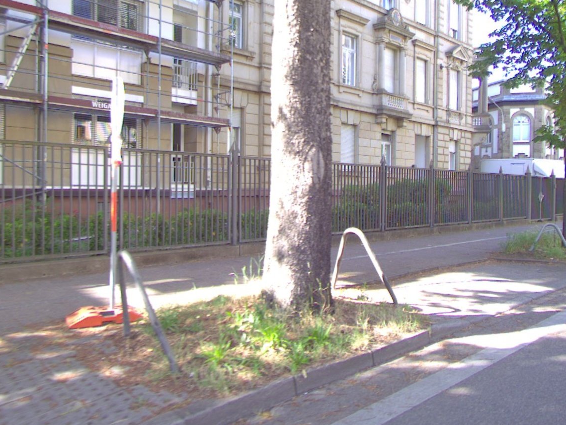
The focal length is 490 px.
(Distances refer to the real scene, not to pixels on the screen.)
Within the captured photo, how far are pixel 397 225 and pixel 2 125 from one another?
419 inches

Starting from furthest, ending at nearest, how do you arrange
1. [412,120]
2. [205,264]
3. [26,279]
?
[412,120] > [205,264] > [26,279]

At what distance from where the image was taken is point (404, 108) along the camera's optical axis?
77.1 ft

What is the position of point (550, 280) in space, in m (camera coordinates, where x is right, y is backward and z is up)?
(4.62, -8.62, -1.11)

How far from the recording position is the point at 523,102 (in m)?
37.4

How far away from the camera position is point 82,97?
44.5 ft

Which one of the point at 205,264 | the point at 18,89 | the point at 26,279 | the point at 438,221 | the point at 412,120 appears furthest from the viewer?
the point at 412,120

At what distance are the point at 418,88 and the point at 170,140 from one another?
14.8m

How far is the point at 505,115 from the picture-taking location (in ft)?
124

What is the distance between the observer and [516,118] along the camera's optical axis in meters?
37.7

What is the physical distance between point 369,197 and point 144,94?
288 inches

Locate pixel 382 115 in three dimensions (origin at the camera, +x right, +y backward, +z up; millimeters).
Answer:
(4590, -22571, 4304)

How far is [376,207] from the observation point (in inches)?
535

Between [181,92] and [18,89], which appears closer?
[18,89]

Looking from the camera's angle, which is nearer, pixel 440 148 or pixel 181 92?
pixel 181 92

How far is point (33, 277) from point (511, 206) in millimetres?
17533

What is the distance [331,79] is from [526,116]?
37975 mm

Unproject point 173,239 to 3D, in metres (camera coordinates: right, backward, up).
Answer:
(-2.10, -9.48, -0.50)

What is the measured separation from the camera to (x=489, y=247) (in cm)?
1211

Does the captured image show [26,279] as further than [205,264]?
No

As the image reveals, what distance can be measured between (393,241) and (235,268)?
19.3ft

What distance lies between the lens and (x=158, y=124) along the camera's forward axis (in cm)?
1511

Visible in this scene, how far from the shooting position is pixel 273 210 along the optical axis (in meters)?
5.13
